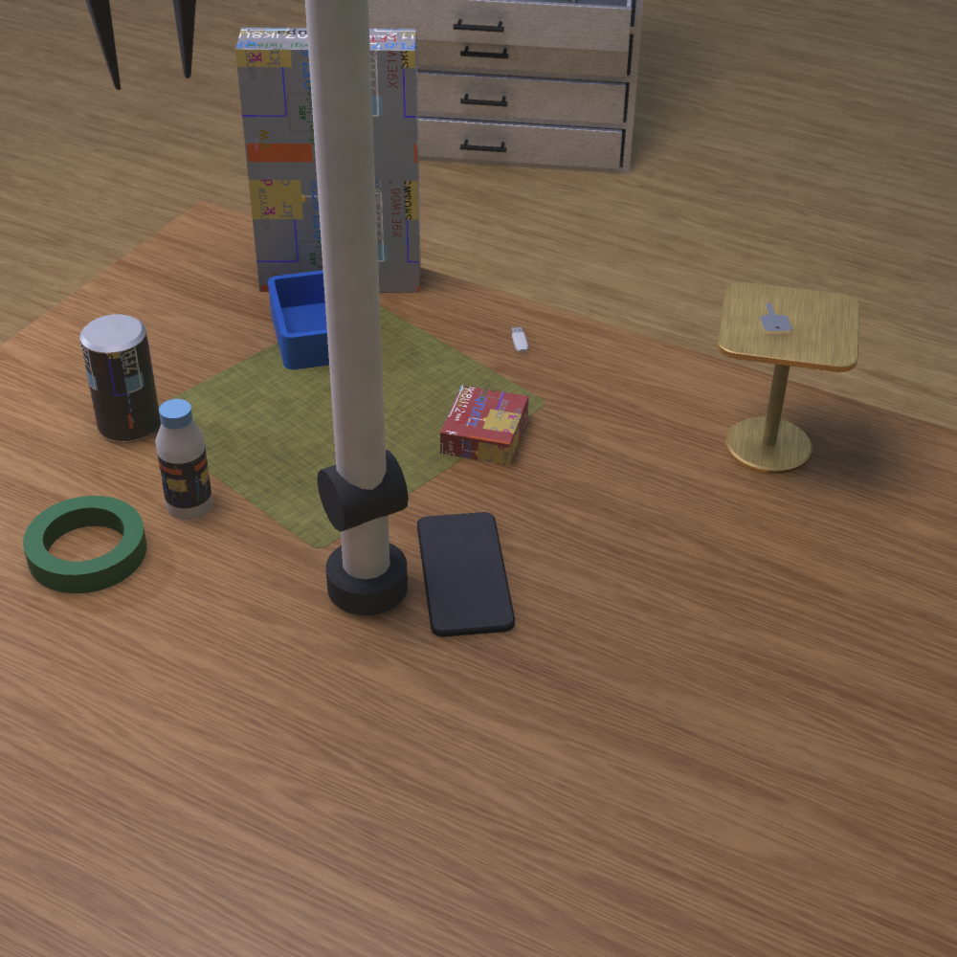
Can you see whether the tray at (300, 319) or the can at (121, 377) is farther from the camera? The tray
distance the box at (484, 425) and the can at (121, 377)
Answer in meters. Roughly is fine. 0.4 metres
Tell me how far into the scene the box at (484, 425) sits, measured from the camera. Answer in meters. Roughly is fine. 1.5 metres
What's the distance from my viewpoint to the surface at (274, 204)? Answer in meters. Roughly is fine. 1.7 metres
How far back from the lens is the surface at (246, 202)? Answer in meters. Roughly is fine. 3.2 metres
